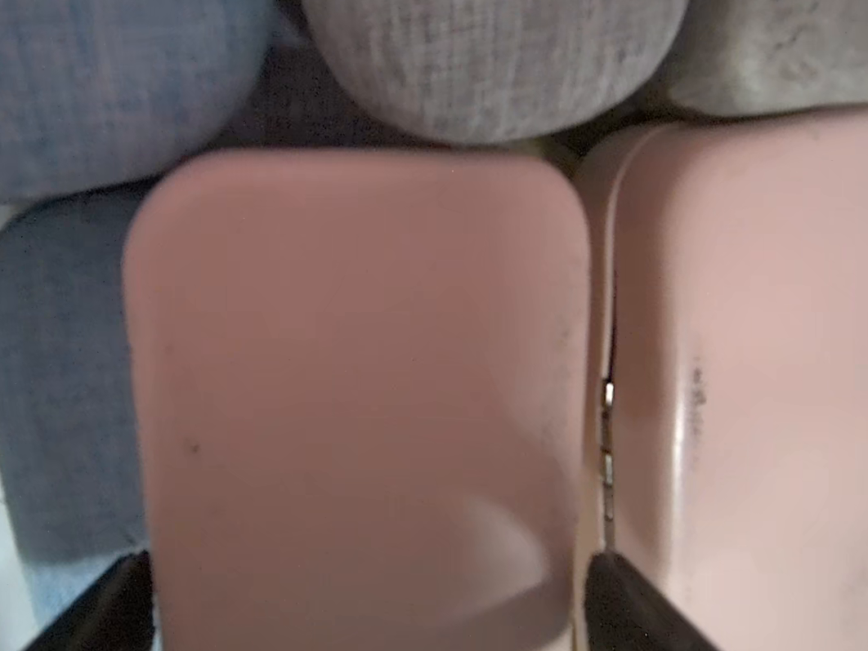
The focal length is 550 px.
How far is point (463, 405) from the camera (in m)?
0.076
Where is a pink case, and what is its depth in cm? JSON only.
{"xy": [355, 297], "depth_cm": 7.1}
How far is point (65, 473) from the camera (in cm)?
10.1
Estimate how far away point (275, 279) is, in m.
0.068
